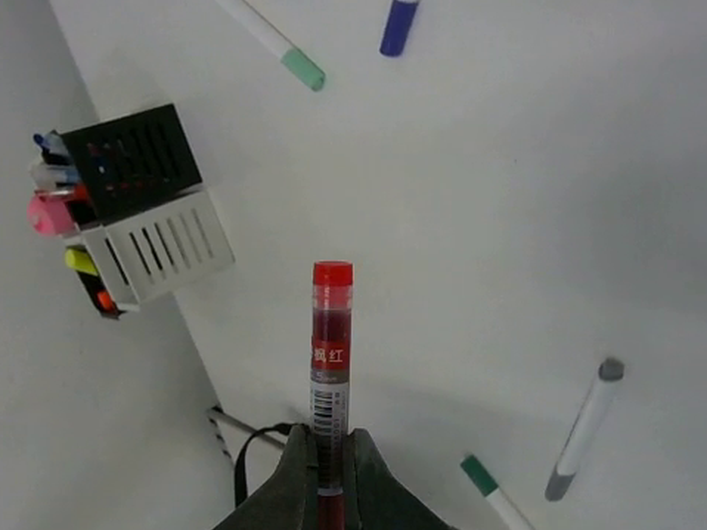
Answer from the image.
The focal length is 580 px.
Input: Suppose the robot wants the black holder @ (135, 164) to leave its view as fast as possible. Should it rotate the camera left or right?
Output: right
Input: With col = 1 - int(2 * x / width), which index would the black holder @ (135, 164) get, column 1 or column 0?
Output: column 1
